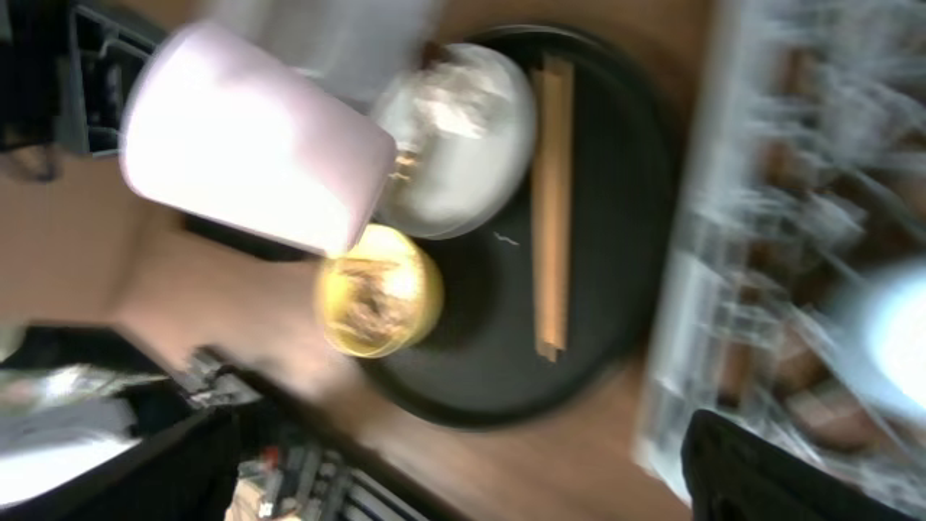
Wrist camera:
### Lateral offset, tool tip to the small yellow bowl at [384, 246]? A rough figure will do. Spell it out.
Left three inches

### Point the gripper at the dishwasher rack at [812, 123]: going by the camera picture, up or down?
Up

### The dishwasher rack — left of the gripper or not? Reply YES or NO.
NO

